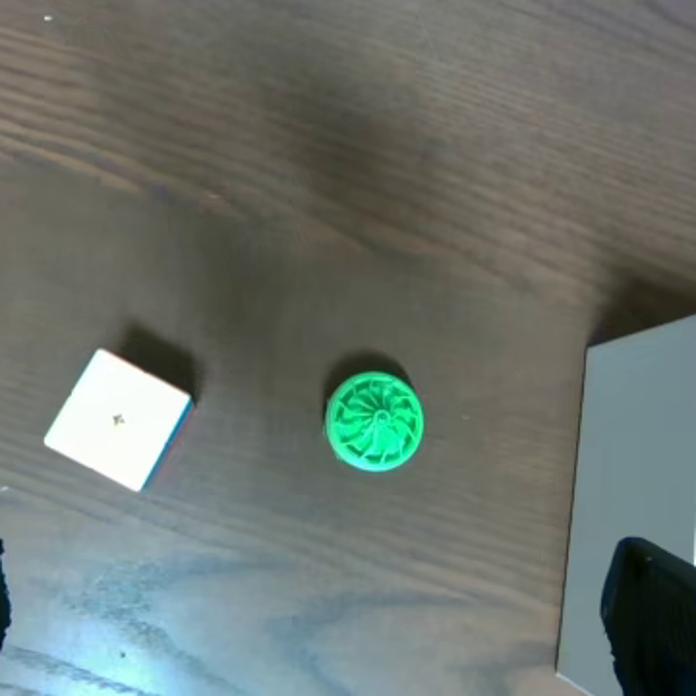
### For a two-finger grasp, how wide is the green round toy at pixel <376, 416>? [centimetres] A rough figure will do.
5cm.

### Please report the distance between the lens and the green round toy at pixel <376, 416>. [centimetres] A rough figure will do.
33cm.

